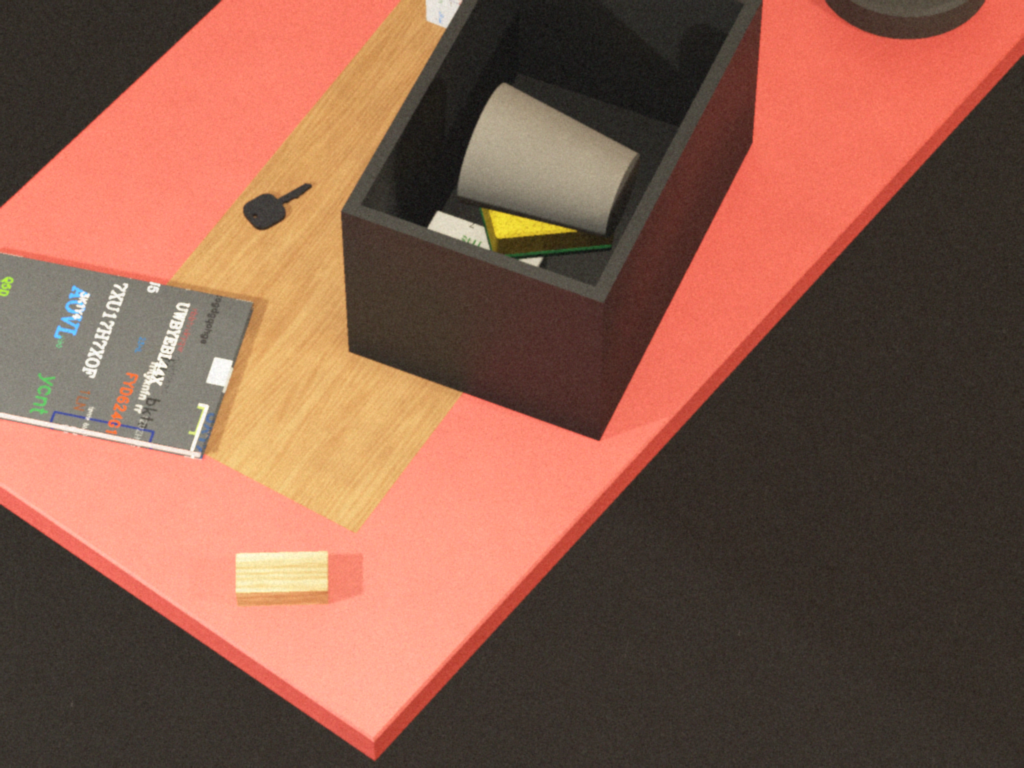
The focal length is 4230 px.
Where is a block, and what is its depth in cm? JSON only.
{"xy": [282, 579], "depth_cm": 297.0}
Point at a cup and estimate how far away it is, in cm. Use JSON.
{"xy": [546, 166], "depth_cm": 297.5}
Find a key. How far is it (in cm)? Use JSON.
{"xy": [270, 208], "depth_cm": 317.7}
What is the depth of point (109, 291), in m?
3.126
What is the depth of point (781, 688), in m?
3.716
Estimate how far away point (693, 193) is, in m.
3.078
